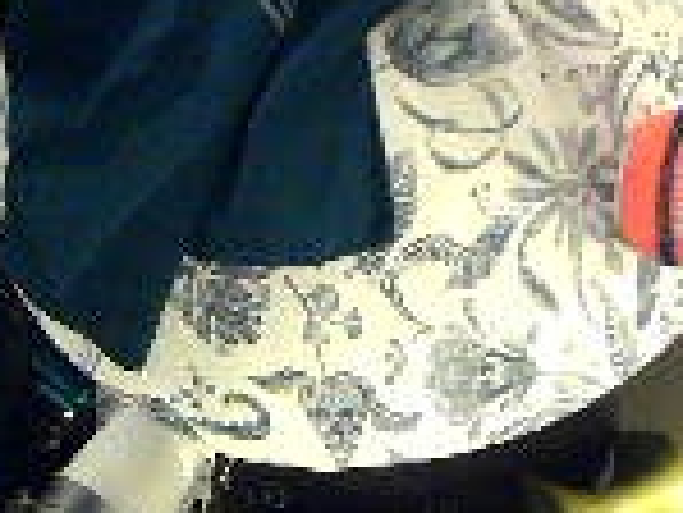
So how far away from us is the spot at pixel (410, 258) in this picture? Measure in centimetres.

22.1 cm

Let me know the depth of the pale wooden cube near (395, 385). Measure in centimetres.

no pale wooden cube visible

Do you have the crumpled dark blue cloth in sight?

yes

